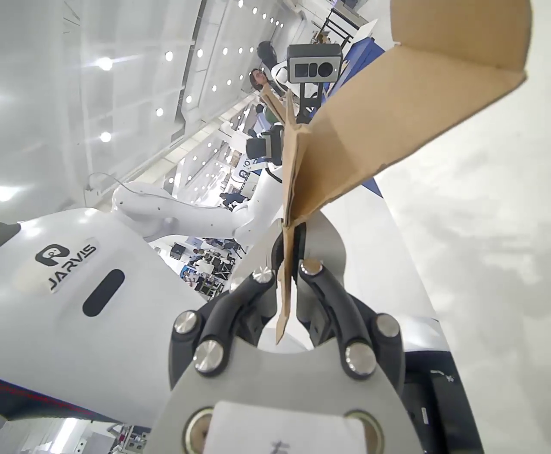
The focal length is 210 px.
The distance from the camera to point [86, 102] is 2991 millimeters.
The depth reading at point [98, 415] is 243 millimeters.
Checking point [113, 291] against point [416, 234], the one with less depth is point [113, 291].
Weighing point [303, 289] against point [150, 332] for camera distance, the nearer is point [303, 289].
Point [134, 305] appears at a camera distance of 290 millimeters.
